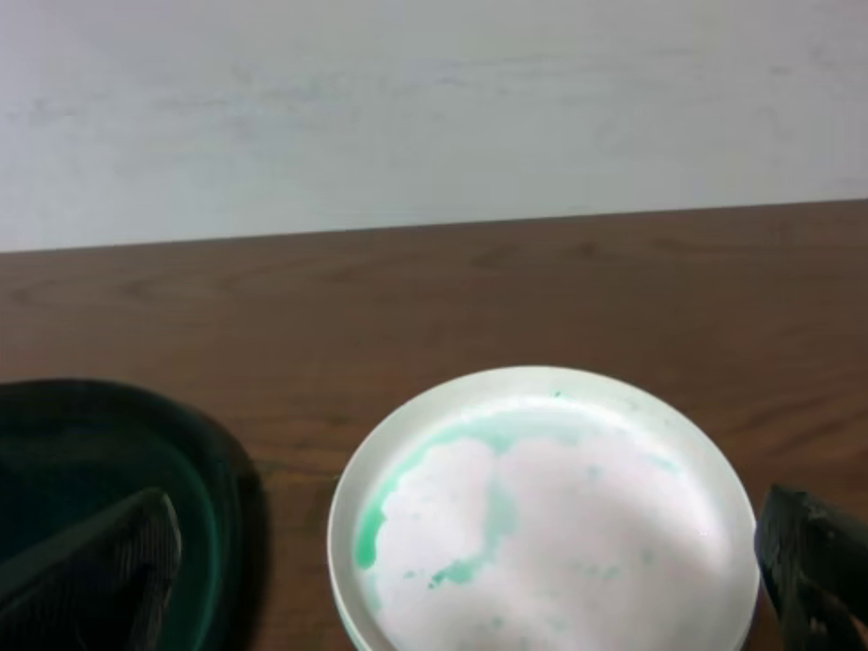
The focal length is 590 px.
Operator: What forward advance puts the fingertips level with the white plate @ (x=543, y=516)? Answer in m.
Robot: Around 0.148 m.
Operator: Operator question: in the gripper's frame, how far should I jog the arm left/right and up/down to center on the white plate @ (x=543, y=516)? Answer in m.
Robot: Right 0.041 m, then down 0.132 m.
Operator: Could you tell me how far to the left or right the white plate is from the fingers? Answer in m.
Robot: Right 0.041 m.
